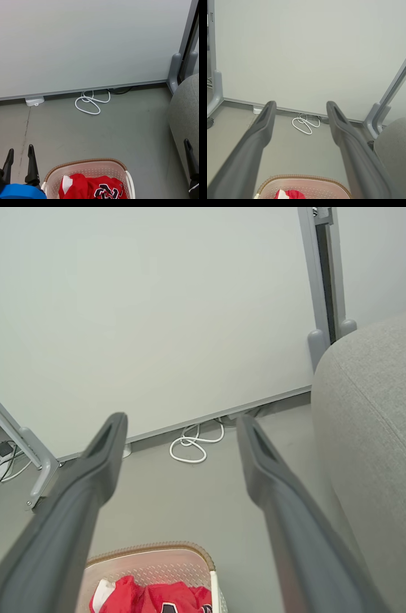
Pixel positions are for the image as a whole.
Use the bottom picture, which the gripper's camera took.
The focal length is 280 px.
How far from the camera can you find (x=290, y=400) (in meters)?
0.925

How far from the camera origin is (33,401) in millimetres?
831

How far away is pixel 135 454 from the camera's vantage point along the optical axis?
967 millimetres

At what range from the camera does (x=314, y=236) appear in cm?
60.2

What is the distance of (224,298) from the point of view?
0.671 meters

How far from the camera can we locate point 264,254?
0.621 meters

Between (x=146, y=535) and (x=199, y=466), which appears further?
(x=199, y=466)

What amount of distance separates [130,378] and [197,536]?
18.09 inches

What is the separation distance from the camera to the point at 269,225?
0.589m

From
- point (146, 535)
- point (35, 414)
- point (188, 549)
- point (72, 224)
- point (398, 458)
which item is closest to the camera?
point (398, 458)

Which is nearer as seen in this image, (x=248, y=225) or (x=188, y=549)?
(x=188, y=549)

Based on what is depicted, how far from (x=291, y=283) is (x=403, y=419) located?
486 millimetres

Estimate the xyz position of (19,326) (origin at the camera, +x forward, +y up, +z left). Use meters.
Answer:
(0.695, 0.224, 0.490)

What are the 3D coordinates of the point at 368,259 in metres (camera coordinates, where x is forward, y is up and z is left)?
(0.628, 0.339, -0.372)

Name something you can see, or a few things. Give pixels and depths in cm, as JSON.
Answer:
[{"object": "basket", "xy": [153, 556], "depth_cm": 47.8}]

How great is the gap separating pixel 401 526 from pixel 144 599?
383 millimetres

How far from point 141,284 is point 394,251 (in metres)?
0.576

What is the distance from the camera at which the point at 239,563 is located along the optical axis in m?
0.559
